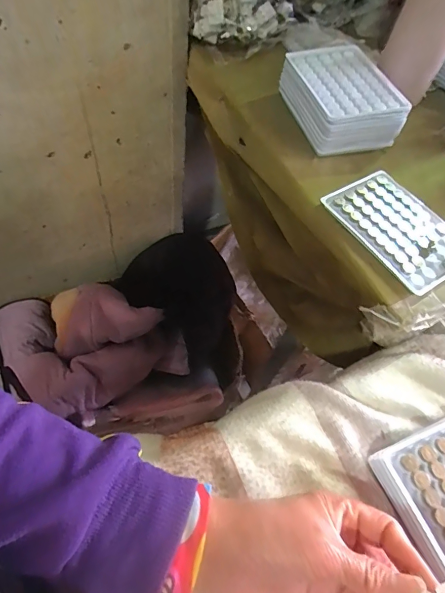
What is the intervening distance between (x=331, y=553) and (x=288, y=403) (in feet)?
0.39

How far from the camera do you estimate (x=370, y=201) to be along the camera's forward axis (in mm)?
405

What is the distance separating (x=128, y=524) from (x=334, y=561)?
0.12 m

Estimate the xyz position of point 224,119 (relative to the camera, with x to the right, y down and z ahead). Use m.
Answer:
(0.002, -0.228, 0.500)

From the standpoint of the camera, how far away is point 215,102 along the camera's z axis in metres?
0.51

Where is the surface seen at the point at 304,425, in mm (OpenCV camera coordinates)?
(63, 100, 325)

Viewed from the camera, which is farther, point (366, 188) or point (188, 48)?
point (188, 48)

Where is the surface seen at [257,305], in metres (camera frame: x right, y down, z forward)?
(0.087, 0.022, 1.024)

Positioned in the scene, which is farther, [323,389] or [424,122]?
[424,122]

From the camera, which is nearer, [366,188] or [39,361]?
[366,188]

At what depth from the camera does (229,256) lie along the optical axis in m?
1.05

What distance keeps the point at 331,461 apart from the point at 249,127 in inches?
14.44

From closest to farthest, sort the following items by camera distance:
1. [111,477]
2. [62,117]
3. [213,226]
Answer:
[111,477] < [62,117] < [213,226]

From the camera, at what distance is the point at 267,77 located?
504mm

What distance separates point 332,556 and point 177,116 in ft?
1.93

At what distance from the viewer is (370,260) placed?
0.38m

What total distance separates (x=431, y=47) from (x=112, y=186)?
1.606 ft

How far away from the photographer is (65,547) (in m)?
0.23

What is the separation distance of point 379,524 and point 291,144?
0.36 meters

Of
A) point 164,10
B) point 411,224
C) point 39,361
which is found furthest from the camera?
point 39,361

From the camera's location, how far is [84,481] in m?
0.23

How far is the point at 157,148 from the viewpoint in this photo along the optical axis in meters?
0.65

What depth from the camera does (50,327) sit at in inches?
32.02
